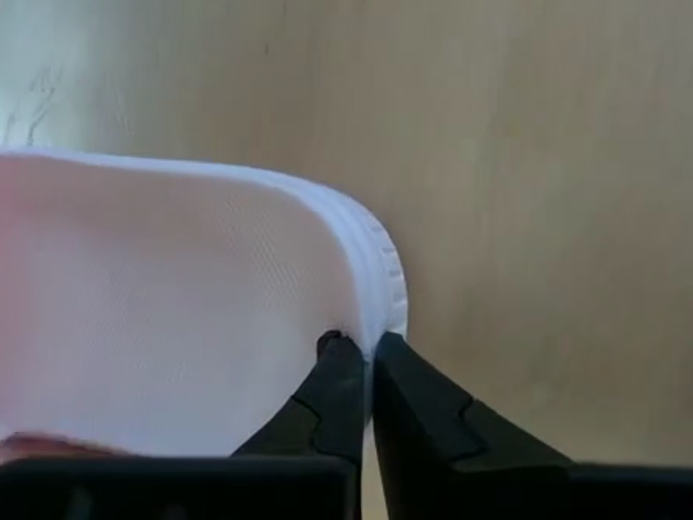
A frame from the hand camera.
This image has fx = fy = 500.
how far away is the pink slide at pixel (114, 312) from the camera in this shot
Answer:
14.3 cm.
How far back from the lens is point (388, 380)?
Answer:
8.2 cm from the camera.
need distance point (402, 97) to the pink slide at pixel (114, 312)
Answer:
Close to 10.1 cm.
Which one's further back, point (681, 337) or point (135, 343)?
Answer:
That would be point (135, 343).
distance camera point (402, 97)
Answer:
It's about 11.7 cm away.
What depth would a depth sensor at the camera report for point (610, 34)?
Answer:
It's about 9.9 cm away.
